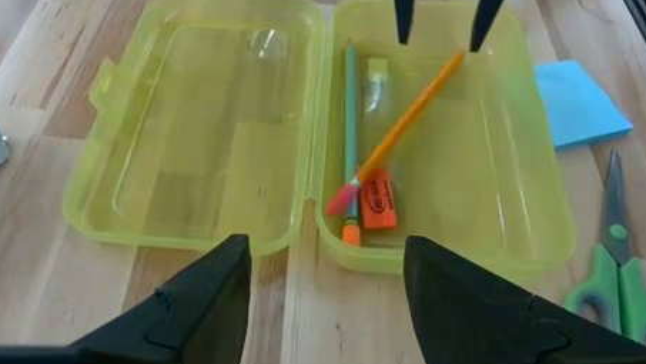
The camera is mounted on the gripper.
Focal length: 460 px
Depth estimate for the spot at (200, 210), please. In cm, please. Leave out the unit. 27.9
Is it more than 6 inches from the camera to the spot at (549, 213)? yes
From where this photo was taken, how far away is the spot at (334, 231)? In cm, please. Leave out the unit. 28.2
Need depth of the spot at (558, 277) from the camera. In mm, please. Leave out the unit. 289
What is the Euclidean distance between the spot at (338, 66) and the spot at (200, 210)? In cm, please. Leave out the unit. 16.3
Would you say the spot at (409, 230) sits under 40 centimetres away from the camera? yes
